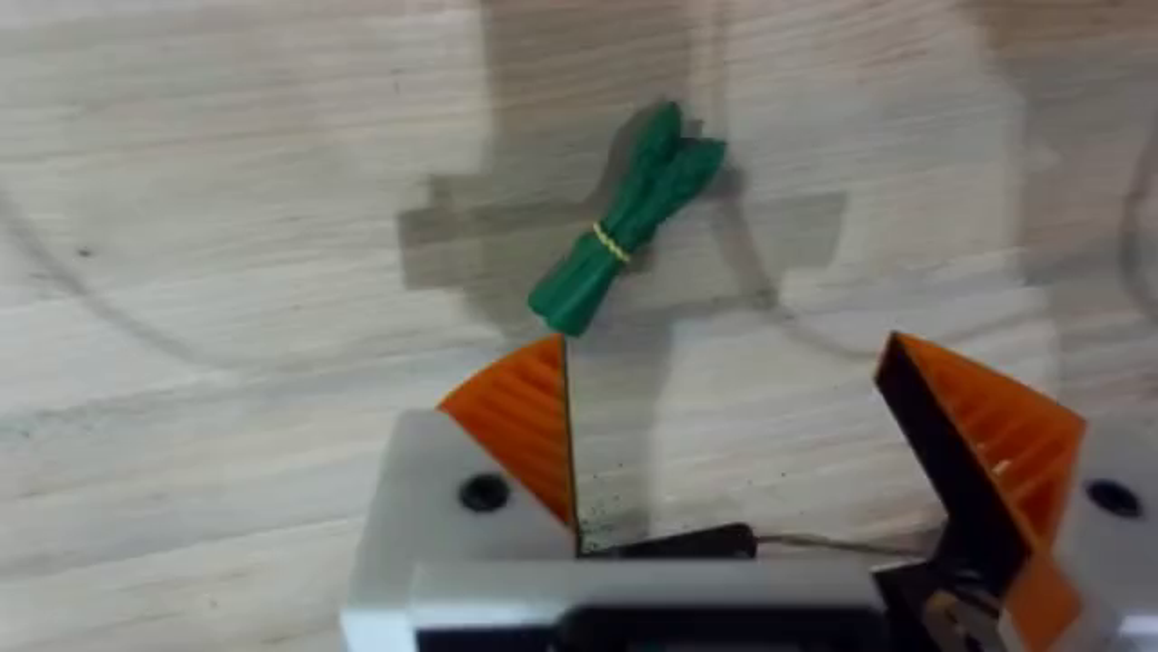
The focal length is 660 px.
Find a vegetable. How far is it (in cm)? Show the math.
Position in the image: (626, 221)
Endpoints: (543, 318), (688, 137)
Span in pixels = √((688 − 543)² + (318 − 137)²) = 232 px
Real span ≈ 8.7 cm
Depth = focal length × real span ÷ span in pixels = 660 × 8.7 ÷ 232 = 24.7 cm
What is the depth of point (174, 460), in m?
0.292
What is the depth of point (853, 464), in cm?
36.6
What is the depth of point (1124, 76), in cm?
27.6
